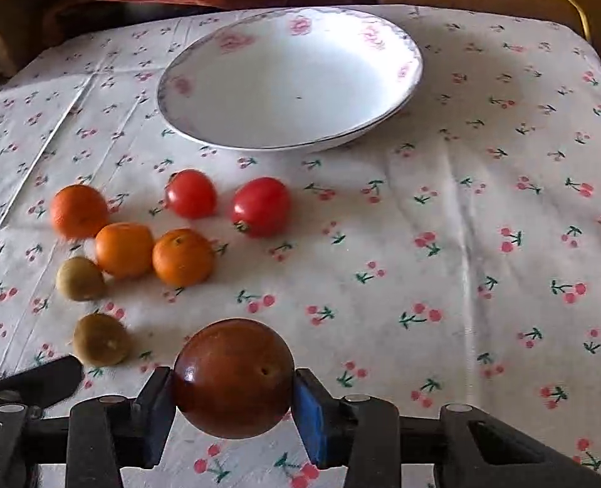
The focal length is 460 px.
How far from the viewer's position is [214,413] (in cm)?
12.6

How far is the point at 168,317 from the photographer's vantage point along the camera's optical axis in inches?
8.94

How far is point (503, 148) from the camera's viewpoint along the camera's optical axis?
269 millimetres

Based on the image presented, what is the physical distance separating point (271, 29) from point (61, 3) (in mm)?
276

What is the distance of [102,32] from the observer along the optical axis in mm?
451

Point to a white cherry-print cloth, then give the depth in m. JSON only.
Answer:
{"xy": [517, 232], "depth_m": 0.228}

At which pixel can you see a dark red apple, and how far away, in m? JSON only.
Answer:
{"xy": [233, 378], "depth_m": 0.126}

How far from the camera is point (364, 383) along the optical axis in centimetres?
19.4

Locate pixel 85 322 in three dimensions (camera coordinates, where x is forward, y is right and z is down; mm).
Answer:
(204, -102, 37)

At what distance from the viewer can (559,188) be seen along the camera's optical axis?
9.56 inches

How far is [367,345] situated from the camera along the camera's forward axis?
8.07 inches

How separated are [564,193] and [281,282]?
0.172 metres

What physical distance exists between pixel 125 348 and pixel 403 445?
0.163 meters

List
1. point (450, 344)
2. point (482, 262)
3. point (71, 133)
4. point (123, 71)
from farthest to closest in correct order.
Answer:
point (123, 71)
point (71, 133)
point (482, 262)
point (450, 344)

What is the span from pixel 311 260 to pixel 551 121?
19.5cm

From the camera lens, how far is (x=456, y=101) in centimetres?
30.3

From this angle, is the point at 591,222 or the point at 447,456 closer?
the point at 447,456

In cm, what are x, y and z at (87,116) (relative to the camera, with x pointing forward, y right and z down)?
(35.3, -17.6, -11.0)
